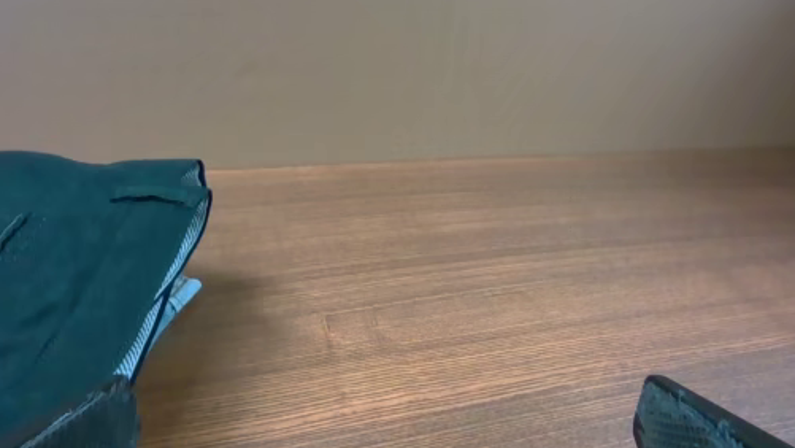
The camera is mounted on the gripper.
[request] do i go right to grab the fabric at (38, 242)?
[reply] no
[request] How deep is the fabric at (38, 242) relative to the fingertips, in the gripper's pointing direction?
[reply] 6.7 inches
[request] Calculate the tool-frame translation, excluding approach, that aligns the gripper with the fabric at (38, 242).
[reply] 7.5 inches to the left, then 2.4 inches down
